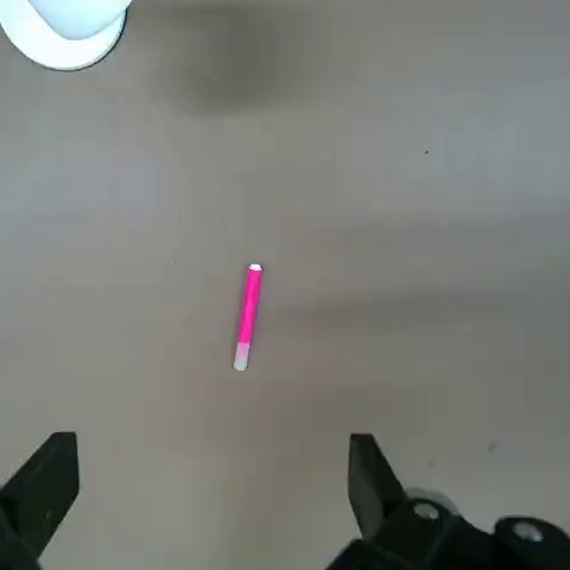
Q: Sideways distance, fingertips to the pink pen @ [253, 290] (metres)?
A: right by 0.017 metres
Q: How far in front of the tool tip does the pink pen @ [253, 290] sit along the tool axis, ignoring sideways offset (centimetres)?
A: 40.2 centimetres
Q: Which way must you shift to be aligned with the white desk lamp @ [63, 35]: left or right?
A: left
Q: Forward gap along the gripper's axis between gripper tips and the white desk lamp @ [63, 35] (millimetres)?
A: 149 millimetres
